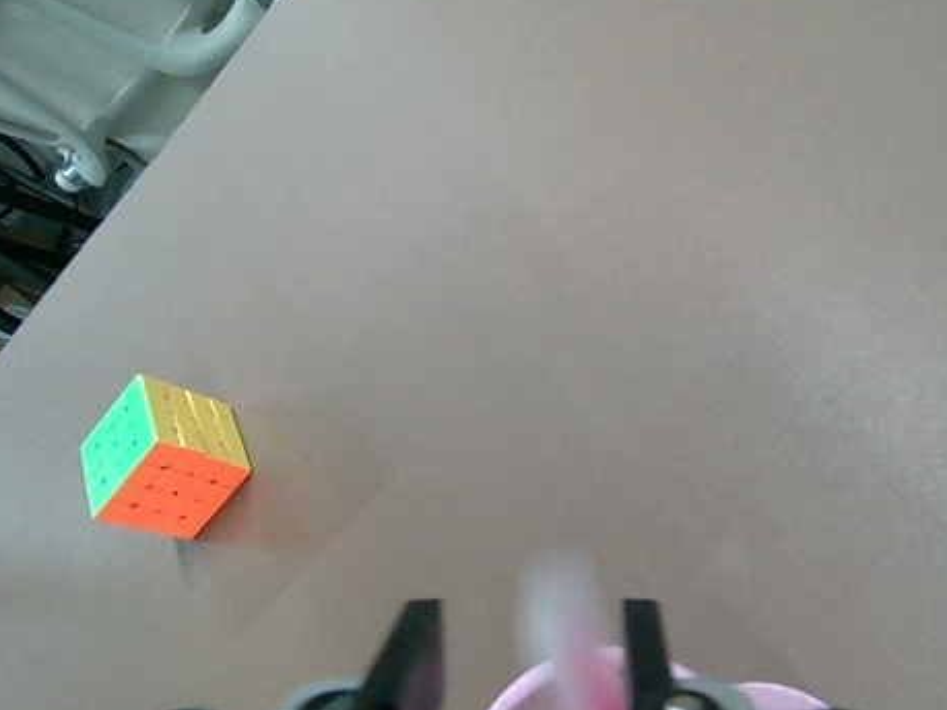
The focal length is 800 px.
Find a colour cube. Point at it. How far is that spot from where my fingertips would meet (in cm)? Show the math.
Where the fingertips would meet: pixel (528, 678), depth: about 16.4 cm
Colour cube: pixel (164, 455), depth: about 41.5 cm
Ahead = object depth - fingertip depth = 41.5 - 16.4 = 25.1 cm
Right of the fingertips: about -20.6 cm
Down from the fingertips: about -2.1 cm
Total distance = sqrt(ahead^2 + right^2 + down^2) = sqrt(25.1^2 + (-20.6)^2 + (-2.1)^2) = 32.5 cm
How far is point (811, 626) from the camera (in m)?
0.256
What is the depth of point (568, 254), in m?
0.373
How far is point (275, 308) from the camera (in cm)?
49.7
